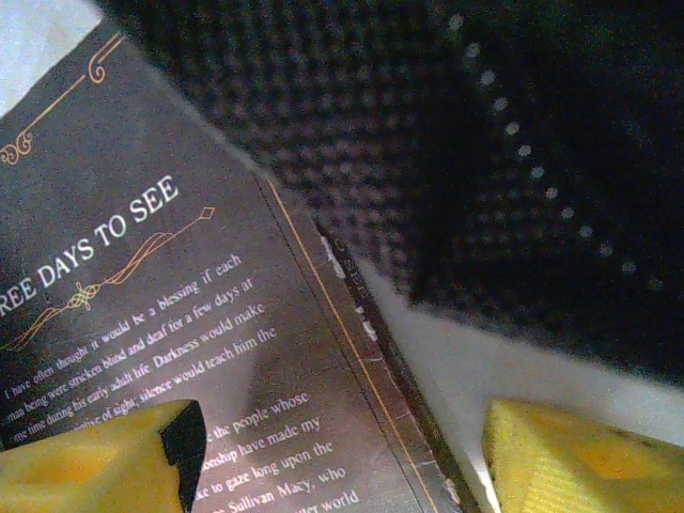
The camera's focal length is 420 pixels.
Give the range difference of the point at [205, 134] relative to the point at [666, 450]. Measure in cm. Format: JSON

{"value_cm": 4.3}

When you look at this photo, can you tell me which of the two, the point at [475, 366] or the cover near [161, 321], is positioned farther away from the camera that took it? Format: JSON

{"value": "cover near [161, 321]"}

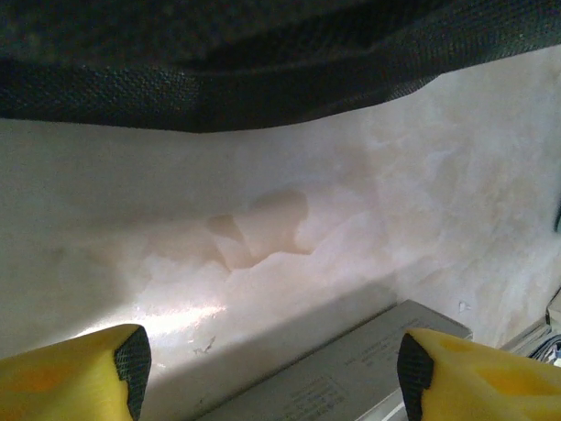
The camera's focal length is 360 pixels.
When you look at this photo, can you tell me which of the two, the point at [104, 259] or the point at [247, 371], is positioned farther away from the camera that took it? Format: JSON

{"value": "point at [247, 371]"}

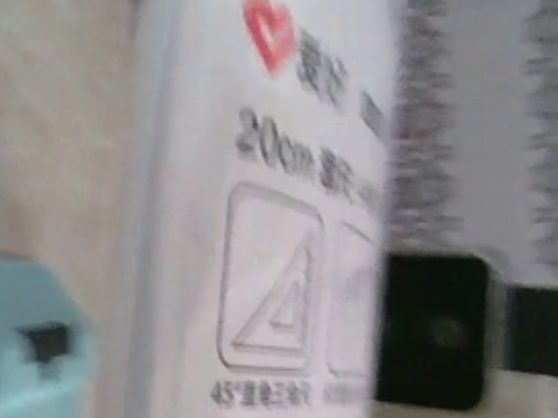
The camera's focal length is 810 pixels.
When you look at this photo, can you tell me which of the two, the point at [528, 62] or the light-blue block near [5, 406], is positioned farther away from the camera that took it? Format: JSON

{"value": "point at [528, 62]"}

